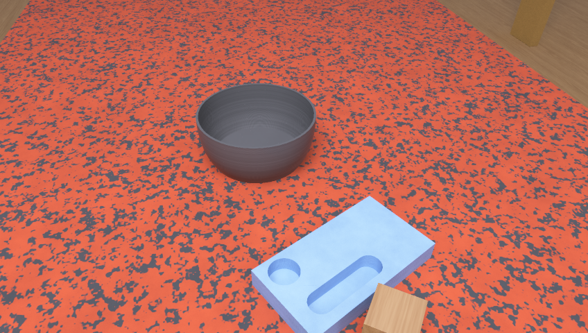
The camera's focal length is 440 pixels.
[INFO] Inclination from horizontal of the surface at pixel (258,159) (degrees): 86
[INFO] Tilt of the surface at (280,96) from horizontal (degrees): 87
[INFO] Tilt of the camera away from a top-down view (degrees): 51
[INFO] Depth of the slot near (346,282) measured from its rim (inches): 0.8
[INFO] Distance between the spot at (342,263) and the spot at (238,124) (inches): 13.4
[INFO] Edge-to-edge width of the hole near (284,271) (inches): 1.5
